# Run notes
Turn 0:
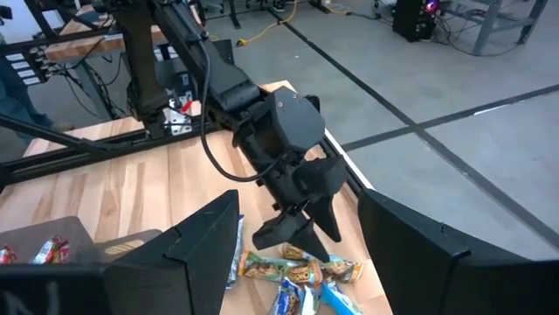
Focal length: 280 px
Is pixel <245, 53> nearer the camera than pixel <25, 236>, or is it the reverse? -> pixel <25, 236>
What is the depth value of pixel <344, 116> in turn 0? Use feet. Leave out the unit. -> 7.3
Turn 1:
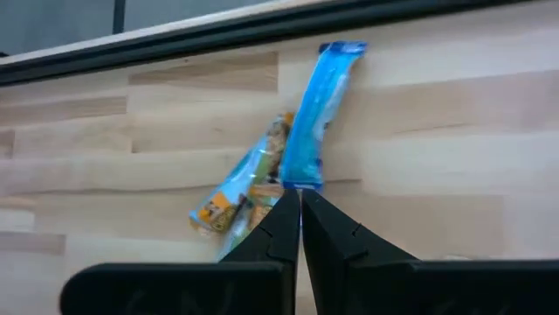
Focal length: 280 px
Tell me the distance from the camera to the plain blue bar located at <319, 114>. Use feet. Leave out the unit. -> 0.7
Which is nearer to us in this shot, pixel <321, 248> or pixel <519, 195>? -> pixel <321, 248>
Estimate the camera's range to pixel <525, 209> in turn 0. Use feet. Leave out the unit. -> 4.8
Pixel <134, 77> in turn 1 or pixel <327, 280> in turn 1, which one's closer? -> pixel <327, 280> in turn 1
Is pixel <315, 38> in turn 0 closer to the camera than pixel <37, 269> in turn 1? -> no
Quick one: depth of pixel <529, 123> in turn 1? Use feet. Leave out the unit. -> 0.6
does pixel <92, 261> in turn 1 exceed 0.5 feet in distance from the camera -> yes
